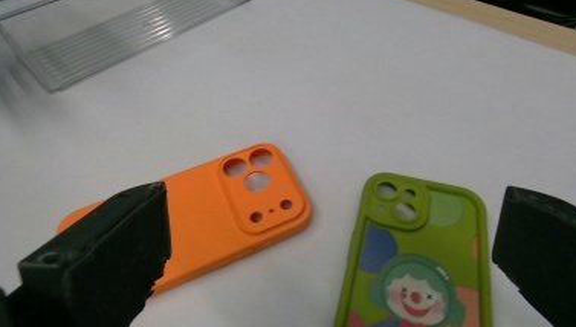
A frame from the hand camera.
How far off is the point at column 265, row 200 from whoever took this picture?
21.0 cm.
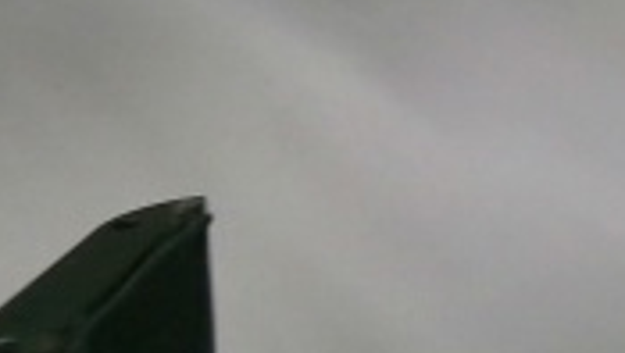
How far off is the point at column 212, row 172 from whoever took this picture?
22.2 cm.
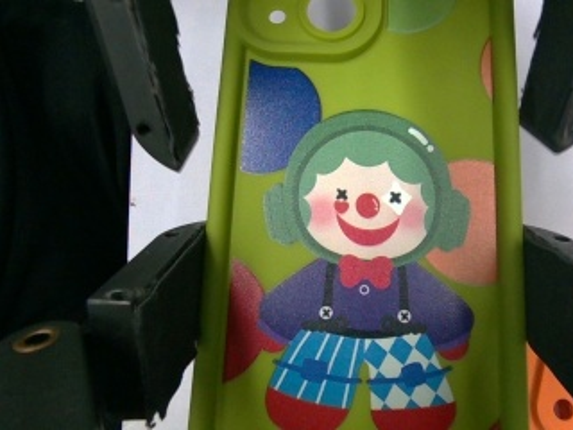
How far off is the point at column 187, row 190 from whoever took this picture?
18.0 cm.
